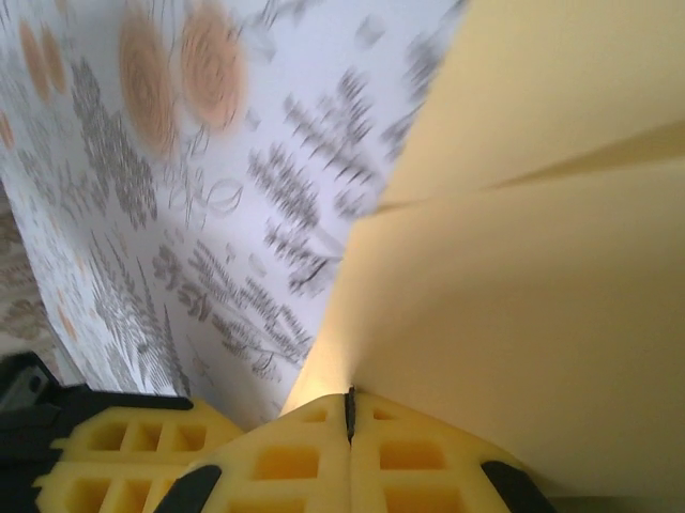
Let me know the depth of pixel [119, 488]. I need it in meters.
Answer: Around 0.114 m.
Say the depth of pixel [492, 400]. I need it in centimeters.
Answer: Around 6.6 cm.
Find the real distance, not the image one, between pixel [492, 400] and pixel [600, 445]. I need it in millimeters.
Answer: Around 15 mm.
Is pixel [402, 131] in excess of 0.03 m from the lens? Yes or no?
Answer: Yes.
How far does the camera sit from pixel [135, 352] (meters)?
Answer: Around 0.244 m.
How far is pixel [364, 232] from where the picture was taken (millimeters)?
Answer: Around 77 mm.
